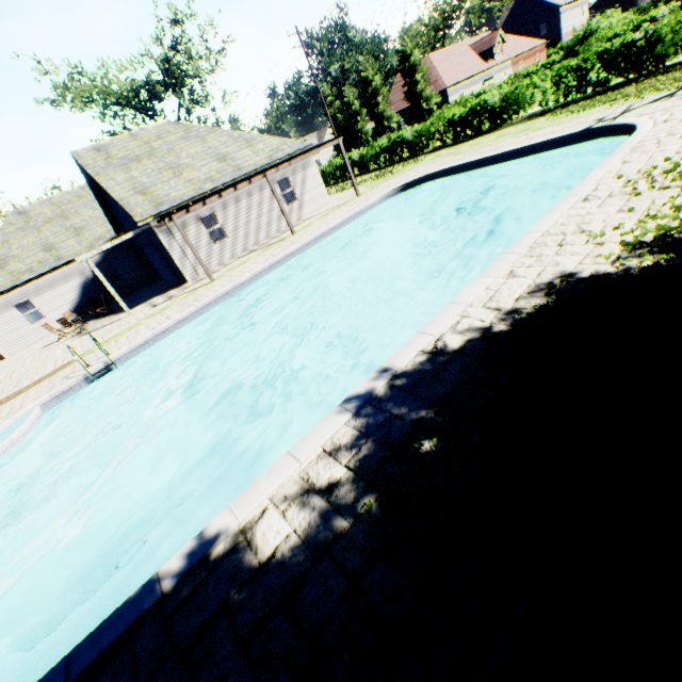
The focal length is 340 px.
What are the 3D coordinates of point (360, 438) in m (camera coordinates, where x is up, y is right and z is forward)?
(-1.09, 0.22, 3.80)

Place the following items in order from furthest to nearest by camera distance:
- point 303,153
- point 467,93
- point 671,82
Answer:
point 467,93 → point 303,153 → point 671,82

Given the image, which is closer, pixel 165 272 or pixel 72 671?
pixel 72 671

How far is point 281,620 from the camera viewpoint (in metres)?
2.57

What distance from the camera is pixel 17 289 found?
21.1 m

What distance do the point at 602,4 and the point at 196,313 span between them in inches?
4168

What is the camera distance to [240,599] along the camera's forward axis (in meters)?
2.83

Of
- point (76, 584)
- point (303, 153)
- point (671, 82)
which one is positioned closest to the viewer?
point (76, 584)

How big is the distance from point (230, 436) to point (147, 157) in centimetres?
1725

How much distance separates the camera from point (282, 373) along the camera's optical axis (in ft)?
35.3

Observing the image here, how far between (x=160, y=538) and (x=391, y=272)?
12.7 metres

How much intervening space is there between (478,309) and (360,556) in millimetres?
3664

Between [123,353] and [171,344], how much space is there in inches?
57.6

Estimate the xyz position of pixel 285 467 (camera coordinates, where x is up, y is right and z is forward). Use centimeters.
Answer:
(-142, -63, 383)

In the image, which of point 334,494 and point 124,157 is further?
point 124,157

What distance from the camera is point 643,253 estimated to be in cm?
446

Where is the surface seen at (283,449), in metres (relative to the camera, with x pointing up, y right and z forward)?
(-2.42, -1.28, 7.64)

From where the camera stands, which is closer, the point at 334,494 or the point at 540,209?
the point at 334,494

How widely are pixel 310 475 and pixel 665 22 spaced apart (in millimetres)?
22394

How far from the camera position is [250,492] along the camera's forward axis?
12.2 ft

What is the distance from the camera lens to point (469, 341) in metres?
4.46

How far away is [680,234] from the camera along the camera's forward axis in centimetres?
457

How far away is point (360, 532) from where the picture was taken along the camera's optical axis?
9.50ft
